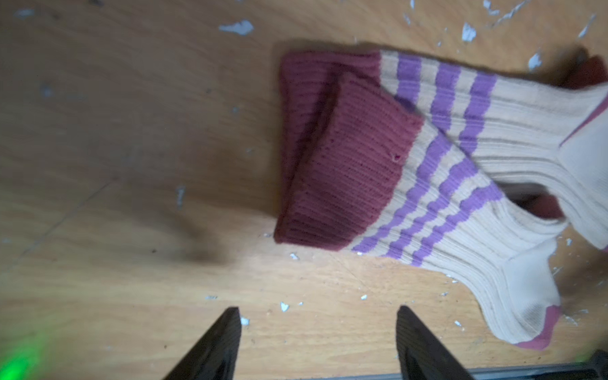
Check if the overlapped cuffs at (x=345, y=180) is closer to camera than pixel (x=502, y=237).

Yes

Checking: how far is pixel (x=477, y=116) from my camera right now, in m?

Approx. 0.118 metres

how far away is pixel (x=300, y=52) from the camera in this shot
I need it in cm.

Approx. 9.1 centimetres

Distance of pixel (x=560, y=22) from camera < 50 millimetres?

No

